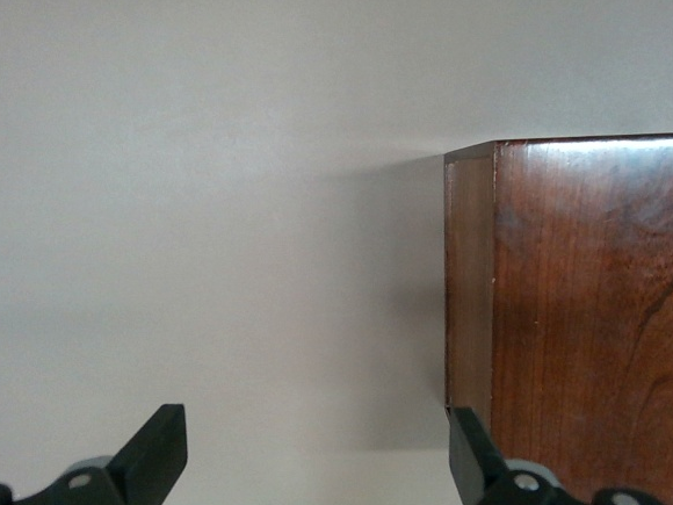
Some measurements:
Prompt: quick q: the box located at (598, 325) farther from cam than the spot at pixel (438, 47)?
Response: no

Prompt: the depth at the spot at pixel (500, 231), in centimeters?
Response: 36 centimeters

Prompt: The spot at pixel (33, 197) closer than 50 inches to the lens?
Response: yes

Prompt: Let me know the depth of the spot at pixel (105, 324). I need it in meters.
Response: 0.62 meters

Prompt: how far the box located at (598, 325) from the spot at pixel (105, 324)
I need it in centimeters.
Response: 59 centimeters

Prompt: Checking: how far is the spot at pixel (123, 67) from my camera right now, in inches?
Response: 22 inches

